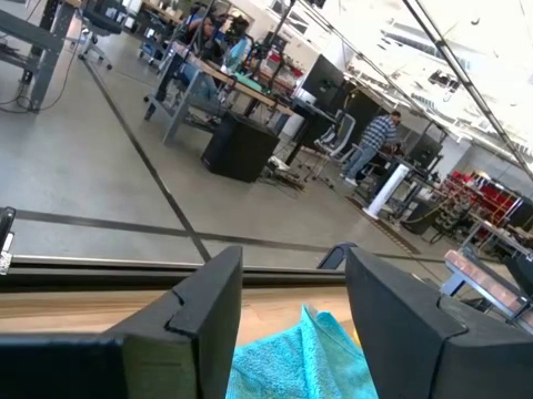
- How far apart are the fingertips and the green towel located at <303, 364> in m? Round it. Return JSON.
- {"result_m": 0.31}
